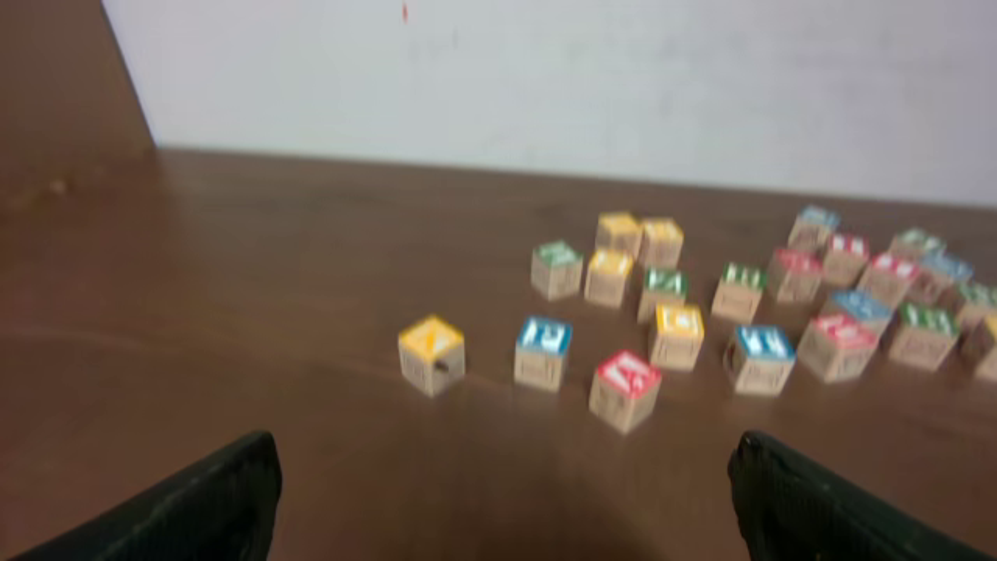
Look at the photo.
If the image were flipped so that up becomes down, which side of the yellow block at column 430, row 337 would the green block at column 926, row 318 be on, right or left?

right

Working rightmost-first in the camera view, which should be grasped before the other, the green block at column 926, row 318 or the yellow block at column 430, row 337?

the green block

